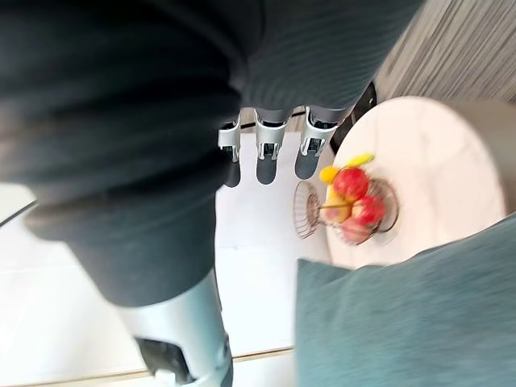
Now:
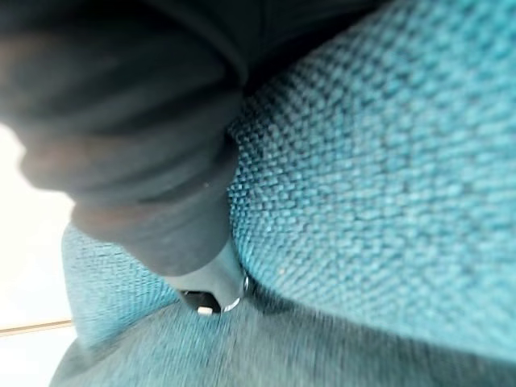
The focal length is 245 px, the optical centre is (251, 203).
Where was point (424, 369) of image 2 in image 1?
out of view
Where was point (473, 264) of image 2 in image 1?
out of view
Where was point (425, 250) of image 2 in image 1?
out of view
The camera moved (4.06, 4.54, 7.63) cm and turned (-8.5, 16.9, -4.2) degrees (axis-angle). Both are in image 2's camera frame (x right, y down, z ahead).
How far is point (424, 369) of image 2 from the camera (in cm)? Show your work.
Match in image 1: out of view, so can't triangulate
Estimated depth ~ 6.2 cm
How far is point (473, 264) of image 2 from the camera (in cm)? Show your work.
Match in image 1: out of view, so can't triangulate
Estimated depth ~ 5.4 cm
